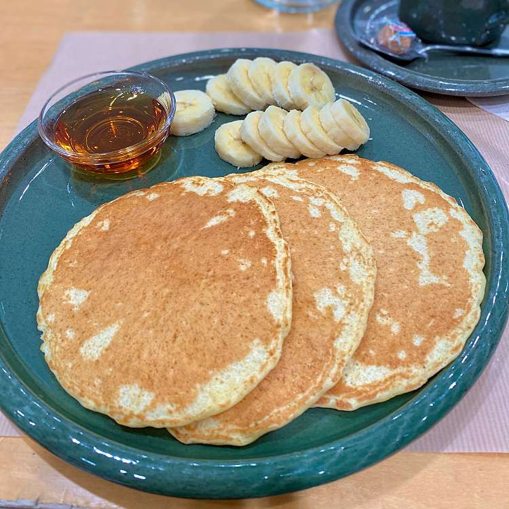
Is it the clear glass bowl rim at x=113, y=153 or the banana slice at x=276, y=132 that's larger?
clear glass bowl rim
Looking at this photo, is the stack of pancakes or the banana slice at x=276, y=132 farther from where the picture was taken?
banana slice
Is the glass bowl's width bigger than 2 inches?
Yep.
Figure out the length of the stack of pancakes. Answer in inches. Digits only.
8.4
